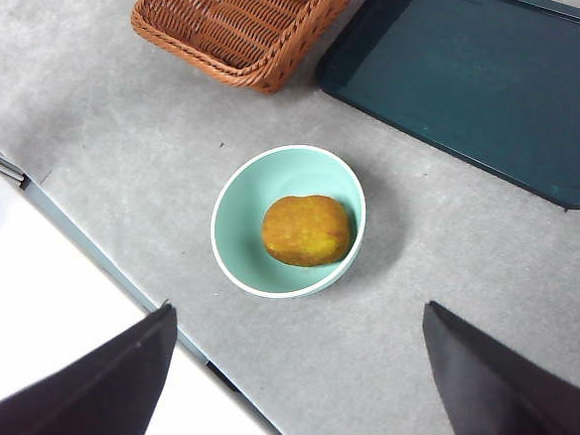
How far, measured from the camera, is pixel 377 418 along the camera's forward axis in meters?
0.313

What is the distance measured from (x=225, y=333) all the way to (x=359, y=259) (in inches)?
4.91

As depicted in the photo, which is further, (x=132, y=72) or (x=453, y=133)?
(x=132, y=72)

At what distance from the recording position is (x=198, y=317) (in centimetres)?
38.4

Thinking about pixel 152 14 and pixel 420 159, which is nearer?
pixel 420 159

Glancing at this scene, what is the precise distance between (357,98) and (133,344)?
1.141 ft

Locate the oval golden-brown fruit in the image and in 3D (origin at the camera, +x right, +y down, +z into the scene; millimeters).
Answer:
(306, 230), at (12, 10, 331)

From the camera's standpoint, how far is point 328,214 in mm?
334

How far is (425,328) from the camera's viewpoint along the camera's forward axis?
0.120 metres

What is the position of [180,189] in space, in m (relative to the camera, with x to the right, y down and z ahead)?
(-0.107, -0.028, 0.438)

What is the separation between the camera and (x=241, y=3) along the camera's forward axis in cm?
49.2

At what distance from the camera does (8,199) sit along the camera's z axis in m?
0.503

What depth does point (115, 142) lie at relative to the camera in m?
0.487

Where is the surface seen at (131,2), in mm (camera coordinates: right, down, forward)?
(-198, -270, 564)

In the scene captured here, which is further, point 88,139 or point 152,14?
point 88,139

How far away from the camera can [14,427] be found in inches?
2.77

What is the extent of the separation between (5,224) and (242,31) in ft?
1.079

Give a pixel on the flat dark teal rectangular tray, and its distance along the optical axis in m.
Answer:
(471, 82), 0.377 m

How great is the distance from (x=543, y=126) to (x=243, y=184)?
24.0 cm
